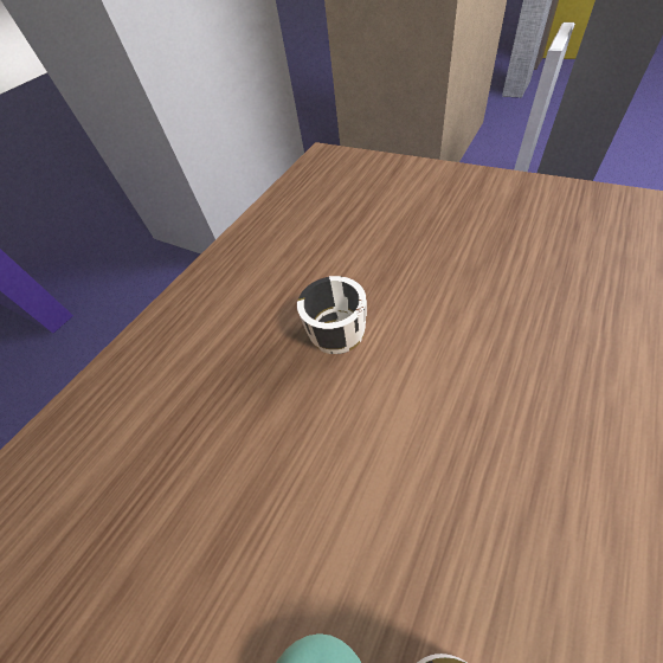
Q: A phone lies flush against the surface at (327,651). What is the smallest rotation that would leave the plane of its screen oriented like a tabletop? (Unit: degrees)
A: 57°
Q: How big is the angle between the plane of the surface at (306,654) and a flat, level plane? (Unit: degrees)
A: 51°
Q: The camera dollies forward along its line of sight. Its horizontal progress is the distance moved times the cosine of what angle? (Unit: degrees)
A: 52°
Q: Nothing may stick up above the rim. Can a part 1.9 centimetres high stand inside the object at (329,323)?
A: Yes
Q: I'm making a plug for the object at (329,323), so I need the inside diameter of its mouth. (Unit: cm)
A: 3.9 centimetres
